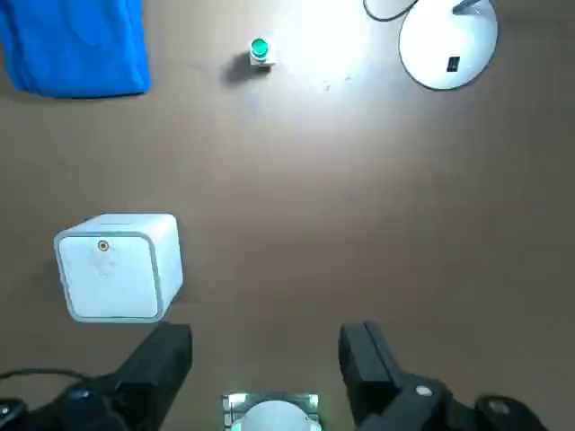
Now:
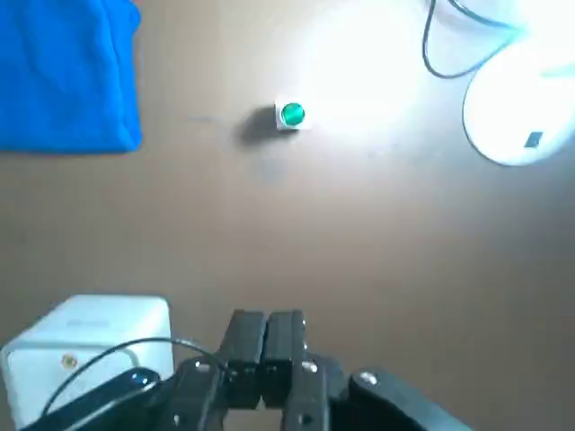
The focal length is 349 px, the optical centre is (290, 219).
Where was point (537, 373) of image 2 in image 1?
[482, 269]
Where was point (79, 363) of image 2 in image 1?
[110, 247]
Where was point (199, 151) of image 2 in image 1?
[194, 90]
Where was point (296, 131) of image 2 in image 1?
[268, 69]
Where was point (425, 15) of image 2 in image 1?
out of view
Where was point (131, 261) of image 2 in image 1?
[146, 184]
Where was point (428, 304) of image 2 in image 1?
[385, 211]
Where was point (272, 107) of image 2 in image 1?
[247, 49]
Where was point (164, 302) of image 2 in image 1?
[173, 217]
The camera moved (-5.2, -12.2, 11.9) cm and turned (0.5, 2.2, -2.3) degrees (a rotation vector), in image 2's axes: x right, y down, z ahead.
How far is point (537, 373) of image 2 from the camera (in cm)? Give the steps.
In image 1: (482, 269)
Lens distortion: small
With the camera's turn undone = (482, 269) rotated by (-0.5, -2.2, 2.3) degrees = (463, 278)
Shift in y = 278 - 373 = -95 px
Pixels from centre = 278 - 219 = 59 px
Depth = (focal length * move down - pixels from centre * move ahead) / shift = (349 * (-12.2) - 59 * 11.9) / (-95) = (-4257.8 - 702.1) / (-95) = -4959.9 / (-95) = 52.2 cm
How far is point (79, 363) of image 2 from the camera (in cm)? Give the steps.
In image 1: (110, 247)
Lens distortion: small
With the camera's turn undone = (110, 247) rotated by (-0.5, -2.2, 2.3) degrees = (91, 243)
Shift in y = 243 - 363 = -120 px
Pixels from centre = 243 - 219 = 24 px
Depth = (focal length * move down - pixels from centre * move ahead) / shift = (349 * (-12.2) - 24 * 11.9) / (-120) = (-4257.8 - 285.6) / (-120) = -4543.4 / (-120) = 37.9 cm
